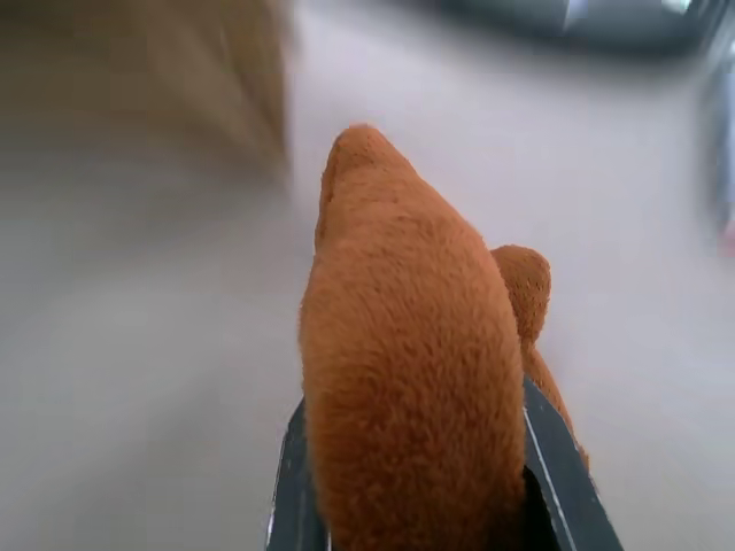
dist the orange-brown plush toy @ (407, 366) to the spot at (355, 220) (cm) = 2.5
depth of the orange-brown plush toy @ (407, 366) (cm) = 5.4
the spot at (463, 435) distance to camera (cm) = 5.4
the spot at (439, 251) z distance from camera (cm) = 6.2
